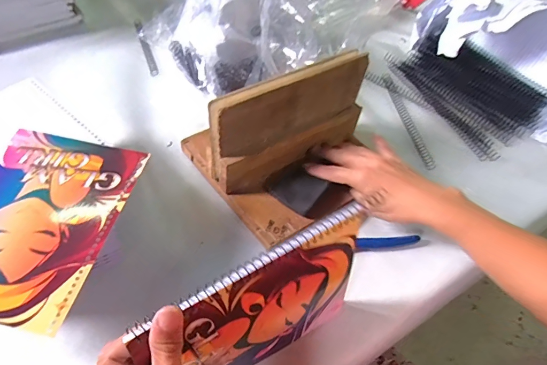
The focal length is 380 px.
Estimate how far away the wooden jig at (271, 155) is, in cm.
45.1
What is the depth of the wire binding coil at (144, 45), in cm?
65.0
